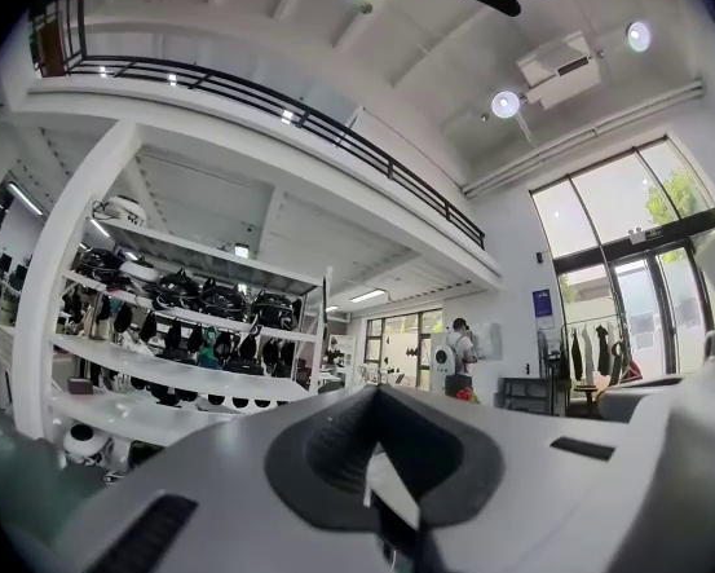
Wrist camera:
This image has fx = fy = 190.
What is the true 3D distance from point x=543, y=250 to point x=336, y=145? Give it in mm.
3781 millimeters
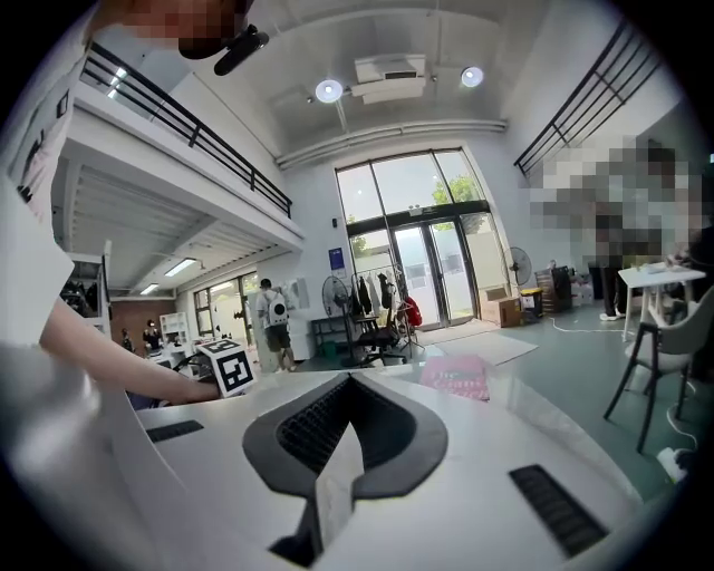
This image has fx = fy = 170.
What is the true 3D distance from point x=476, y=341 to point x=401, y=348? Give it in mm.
1245 millimeters
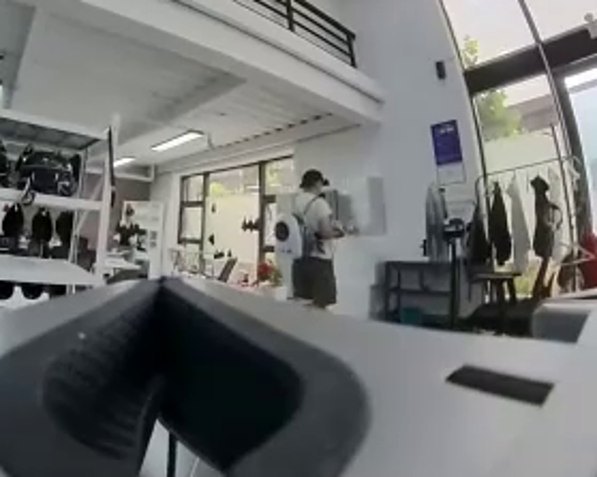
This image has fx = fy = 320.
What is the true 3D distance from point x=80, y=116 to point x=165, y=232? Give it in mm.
3286 millimeters
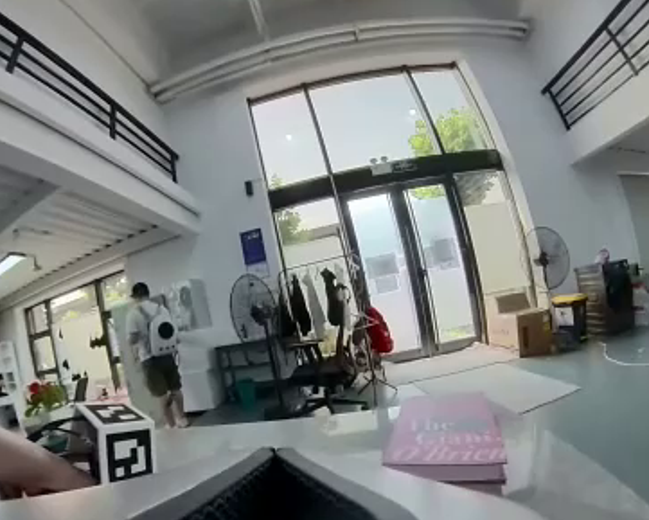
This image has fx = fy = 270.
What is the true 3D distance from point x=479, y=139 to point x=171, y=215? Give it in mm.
4700 millimeters
